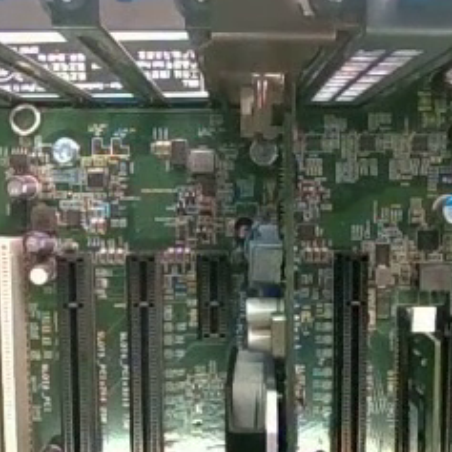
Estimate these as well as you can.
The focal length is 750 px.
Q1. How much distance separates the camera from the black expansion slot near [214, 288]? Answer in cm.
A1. 22.4 centimeters

